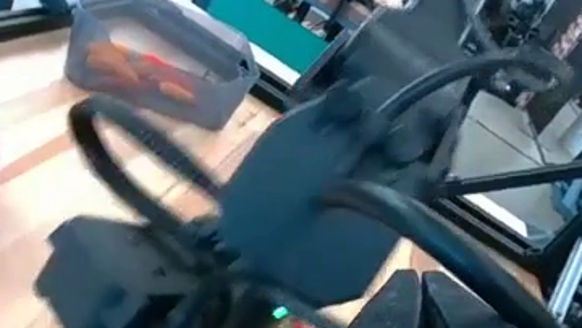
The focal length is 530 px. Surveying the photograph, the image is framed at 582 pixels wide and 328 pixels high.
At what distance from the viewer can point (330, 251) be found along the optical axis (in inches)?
6.95

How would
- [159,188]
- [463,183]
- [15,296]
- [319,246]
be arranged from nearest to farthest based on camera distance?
[319,246] < [15,296] < [159,188] < [463,183]

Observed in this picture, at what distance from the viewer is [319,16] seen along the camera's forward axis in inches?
71.99

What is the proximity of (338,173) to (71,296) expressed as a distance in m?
0.11

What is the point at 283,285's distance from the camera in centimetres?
17.7

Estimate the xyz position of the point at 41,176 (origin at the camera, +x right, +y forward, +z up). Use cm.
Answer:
(-20.0, 46.4, -1.2)

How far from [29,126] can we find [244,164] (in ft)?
1.28

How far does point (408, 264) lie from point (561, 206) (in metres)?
2.53

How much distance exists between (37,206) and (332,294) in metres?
0.33

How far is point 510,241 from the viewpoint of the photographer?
30.44 inches

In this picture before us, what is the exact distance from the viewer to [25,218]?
42.2cm

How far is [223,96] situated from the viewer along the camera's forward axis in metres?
0.63

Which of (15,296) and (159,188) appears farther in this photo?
(159,188)

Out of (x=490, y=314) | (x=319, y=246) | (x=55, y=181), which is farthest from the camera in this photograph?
(x=55, y=181)

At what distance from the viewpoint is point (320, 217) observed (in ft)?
0.58

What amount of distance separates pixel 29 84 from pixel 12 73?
0.02m

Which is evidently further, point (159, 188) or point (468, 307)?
point (159, 188)

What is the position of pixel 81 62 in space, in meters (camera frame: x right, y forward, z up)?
(-0.209, 0.584, 0.102)

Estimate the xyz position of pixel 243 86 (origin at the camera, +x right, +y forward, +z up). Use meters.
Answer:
(-0.052, 0.630, 0.088)

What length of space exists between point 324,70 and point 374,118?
82mm

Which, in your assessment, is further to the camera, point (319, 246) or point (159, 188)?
point (159, 188)

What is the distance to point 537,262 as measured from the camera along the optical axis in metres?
0.75

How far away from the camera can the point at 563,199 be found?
2.72m
